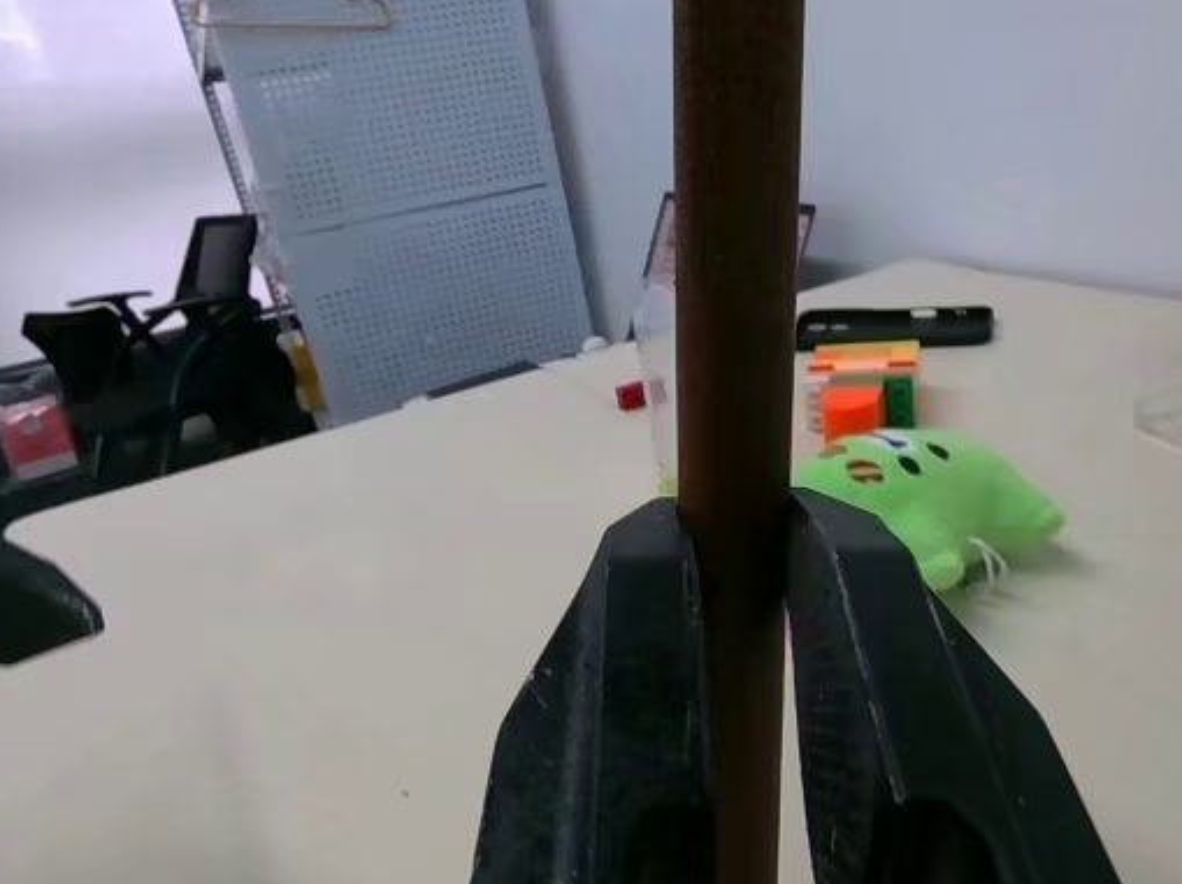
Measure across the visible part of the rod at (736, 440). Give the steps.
Physical size ≈ 1.1 cm
Opposite edges: (679, 440), (790, 440)
Size in the image = 790 - 679 = 111 px
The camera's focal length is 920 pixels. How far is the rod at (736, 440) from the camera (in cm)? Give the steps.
Distance from the camera = focal length · physical size / size in the image = 920 · 1.1 / 111 = 9.1 cm
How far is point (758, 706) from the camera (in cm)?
10.1
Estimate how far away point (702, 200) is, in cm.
8.4
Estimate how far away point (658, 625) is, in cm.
7.2
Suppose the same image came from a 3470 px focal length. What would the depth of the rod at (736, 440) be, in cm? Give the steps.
Distance from the camera = focal length · physical size / size in the image = 3470 · 1.1 / 111 = 34.4 cm
